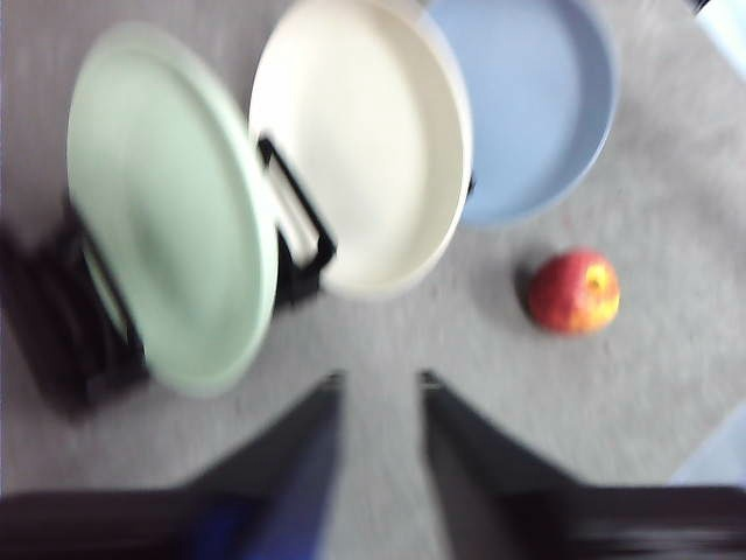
- Would the apple survive a crop that discards the right half of the image?
- No
- If the image is split into two equal columns numbered 0 and 1 from the left, which holds the apple, column 0 or column 1?
- Column 1
